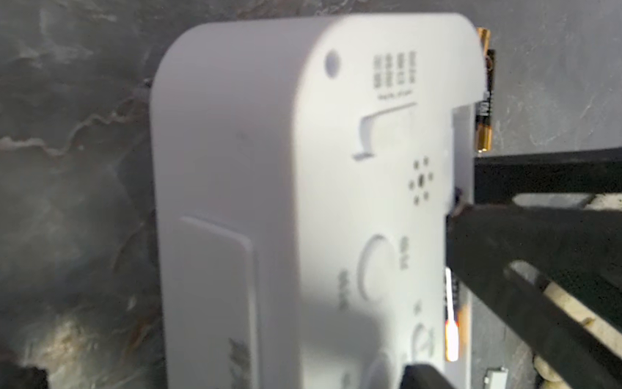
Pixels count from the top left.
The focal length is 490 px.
- how far past the spot at (215, 138) is the spot at (184, 334), depth-wise
- ~0.022 m
- From where this photo was taken, how far away is the spot at (436, 106)?
- ~0.109 m
- How far away does the spot at (62, 87) sit from the point where this was shot?
- ~0.090 m
- Depth of the spot at (579, 362) from the viewer?
- ~0.110 m
- How far back from the lens is the spot at (263, 200)?
- ~0.082 m
